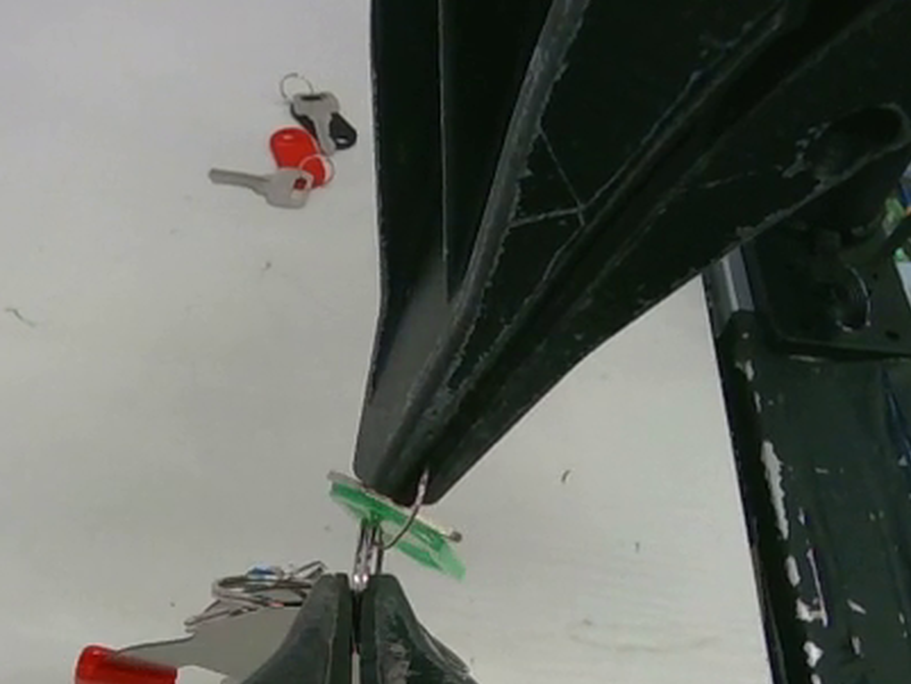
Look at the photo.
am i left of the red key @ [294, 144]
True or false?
false
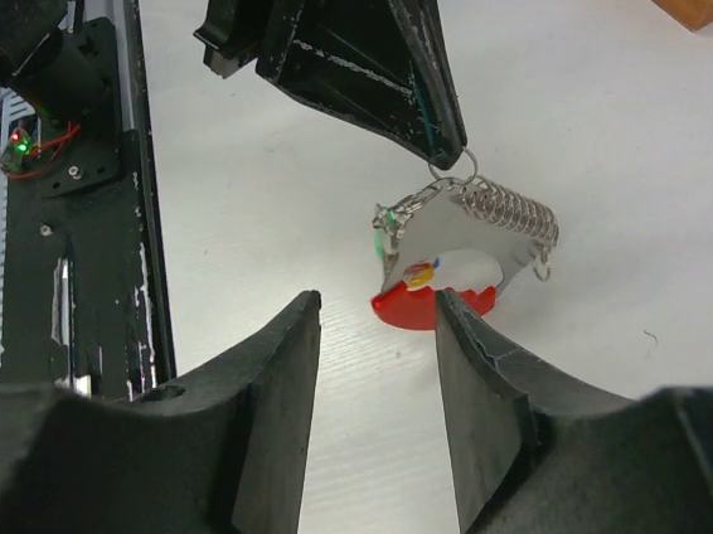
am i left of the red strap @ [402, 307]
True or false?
true
